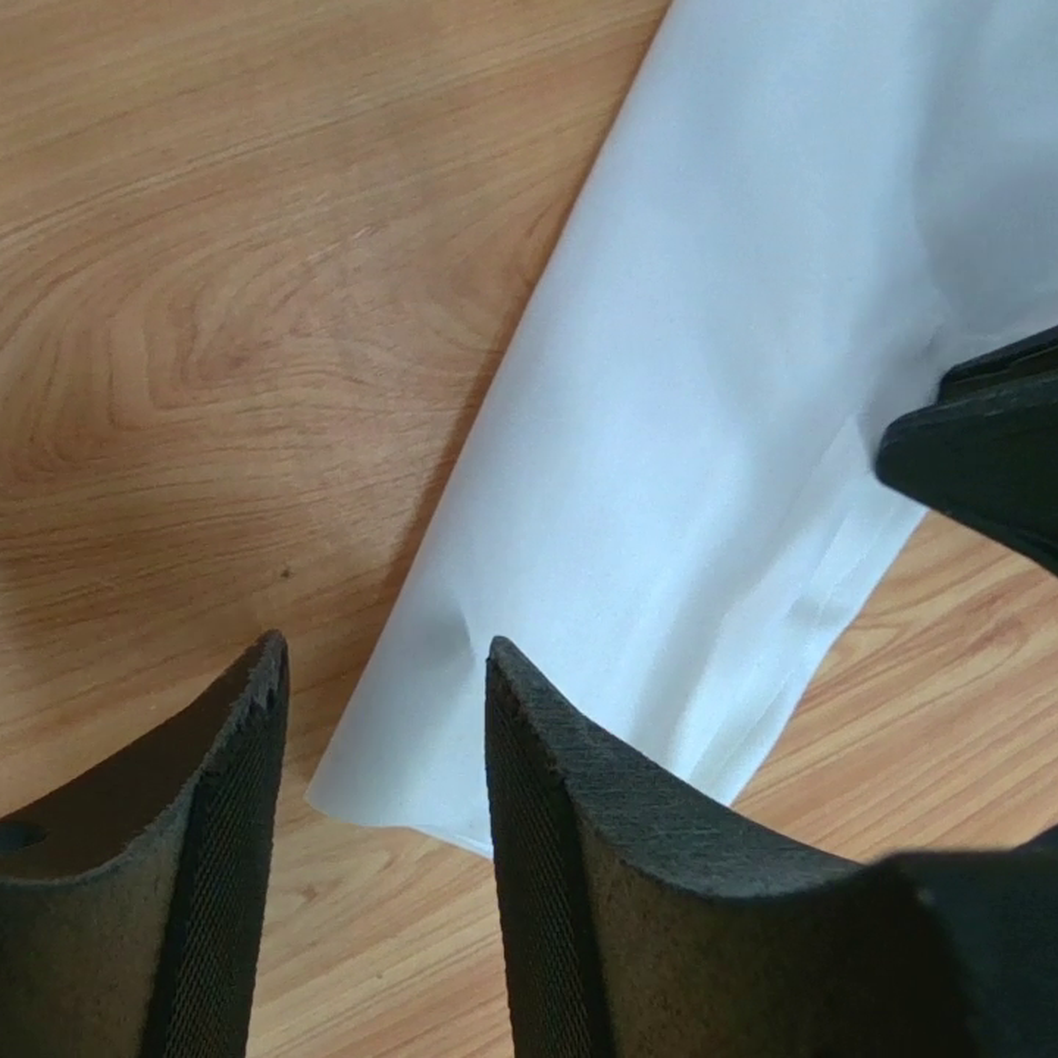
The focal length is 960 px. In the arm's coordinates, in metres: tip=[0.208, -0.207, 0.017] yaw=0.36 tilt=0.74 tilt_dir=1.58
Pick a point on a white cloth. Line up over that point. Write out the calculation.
White cloth: at (869, 149)
Where the gripper would land: (363, 637)
Offset right in the picture ≈ 0.091 m
Offset up in the picture ≈ 0.083 m
Picture right, in the arm's axes = (cos(yaw), sin(yaw)) = (cos(0.36), sin(0.36)) = (0.936, 0.352)
Picture up, in the arm's axes = (-sin(yaw), cos(yaw)) = (-0.352, 0.936)
Move = offset right × picture right + offset up × picture up = 0.091 × (0.936, 0.352) + 0.083 × (-0.352, 0.936) = (0.056, 0.110) m
Target = tip + move = (0.208, -0.207) + (0.056, 0.110) = (0.264, -0.097) m
Distance to move = √(0.056² + 0.110²) = 0.123 m
Lined up to begin with (within 0.02 m)? 0.123 ≥ 0.02, so no
